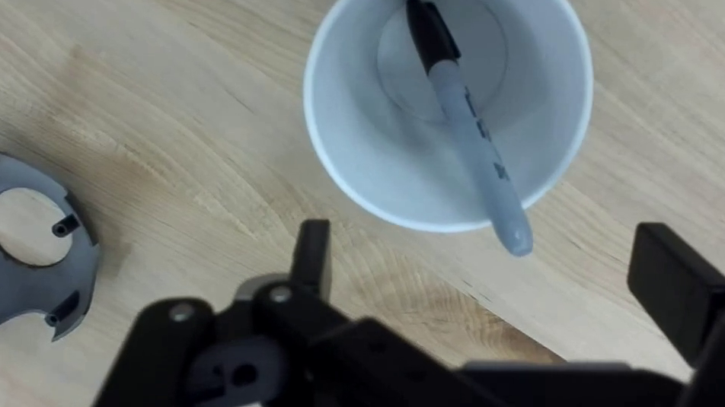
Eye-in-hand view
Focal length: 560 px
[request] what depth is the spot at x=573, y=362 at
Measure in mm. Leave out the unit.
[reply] 323
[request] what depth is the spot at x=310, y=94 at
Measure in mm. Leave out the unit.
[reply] 174
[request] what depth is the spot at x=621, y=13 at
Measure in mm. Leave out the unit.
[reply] 253
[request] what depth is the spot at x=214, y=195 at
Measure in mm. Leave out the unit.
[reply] 313
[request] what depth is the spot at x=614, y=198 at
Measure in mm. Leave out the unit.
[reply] 285
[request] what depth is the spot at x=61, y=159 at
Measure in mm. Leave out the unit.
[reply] 316
